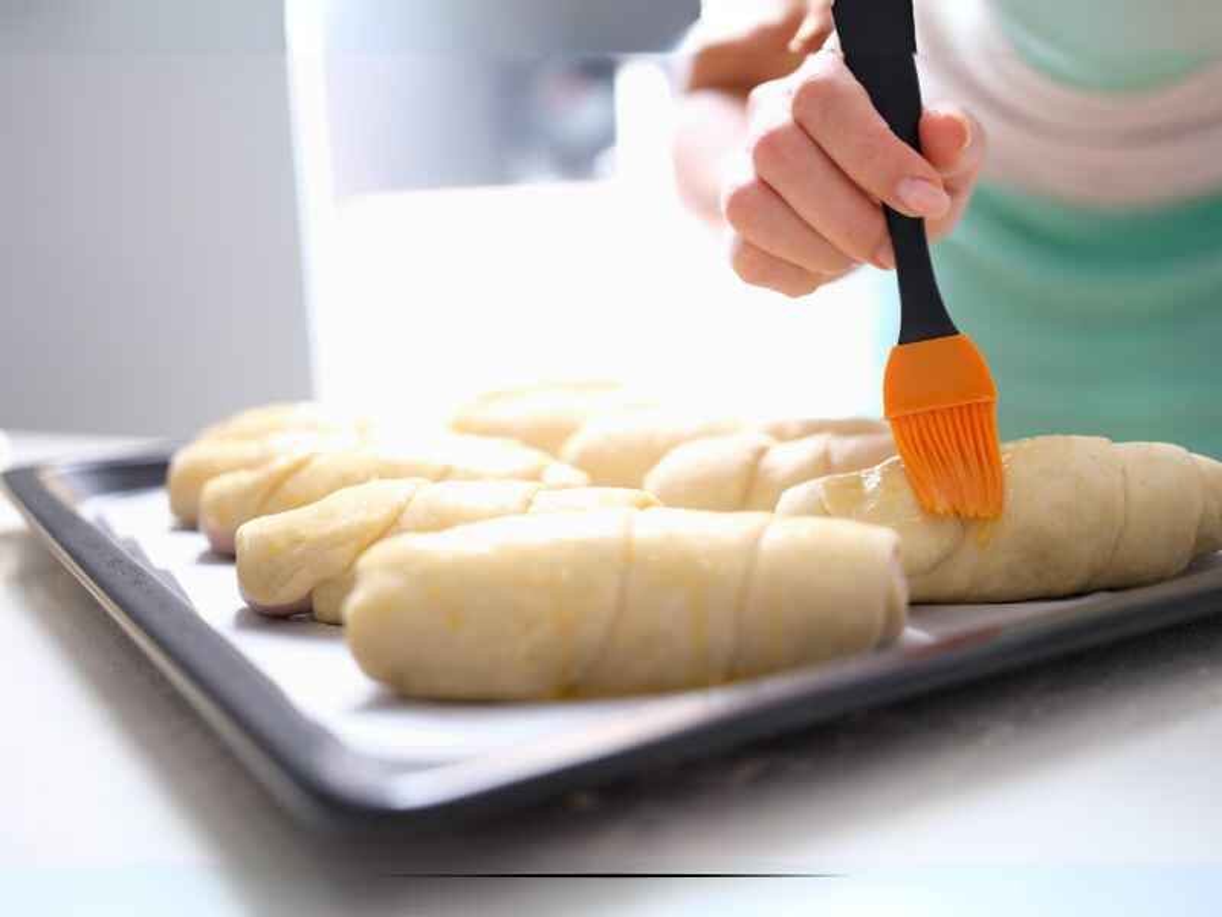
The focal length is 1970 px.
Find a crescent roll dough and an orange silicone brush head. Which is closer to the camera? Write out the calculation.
Crescent roll dough: at (620, 601), depth ~ 52.3 cm
Orange silicone brush head: at (946, 425), depth ~ 59.3 cm
Compare the depths: 52.3 < 59.3
Closer to the camera: crescent roll dough
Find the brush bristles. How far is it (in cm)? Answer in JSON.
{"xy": [953, 459], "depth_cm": 59.4}
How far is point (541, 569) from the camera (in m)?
0.528
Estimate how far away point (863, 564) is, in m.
0.524
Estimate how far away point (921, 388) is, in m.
0.591
